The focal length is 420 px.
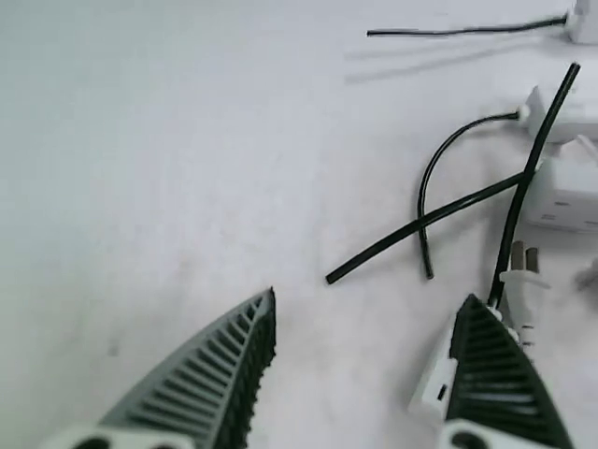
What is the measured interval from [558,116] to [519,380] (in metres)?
0.17

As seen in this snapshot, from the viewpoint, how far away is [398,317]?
180 mm

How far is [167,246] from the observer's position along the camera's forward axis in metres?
0.20

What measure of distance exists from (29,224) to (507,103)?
25.0 centimetres

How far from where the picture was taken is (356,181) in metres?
0.21

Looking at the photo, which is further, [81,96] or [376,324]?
[81,96]

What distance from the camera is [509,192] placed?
201 mm

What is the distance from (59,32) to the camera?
0.27 m

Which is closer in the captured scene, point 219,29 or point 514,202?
point 514,202

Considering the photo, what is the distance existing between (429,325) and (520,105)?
0.13m

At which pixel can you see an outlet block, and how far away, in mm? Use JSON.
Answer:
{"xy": [565, 201], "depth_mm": 184}

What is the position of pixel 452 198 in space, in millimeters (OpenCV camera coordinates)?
(77, -10, 202)

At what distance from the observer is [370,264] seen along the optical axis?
190 millimetres

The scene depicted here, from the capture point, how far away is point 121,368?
0.18m

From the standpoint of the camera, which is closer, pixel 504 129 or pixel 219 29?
pixel 504 129

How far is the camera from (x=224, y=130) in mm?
226

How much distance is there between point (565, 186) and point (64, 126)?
0.822ft

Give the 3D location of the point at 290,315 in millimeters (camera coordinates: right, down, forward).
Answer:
(0, 41, 183)
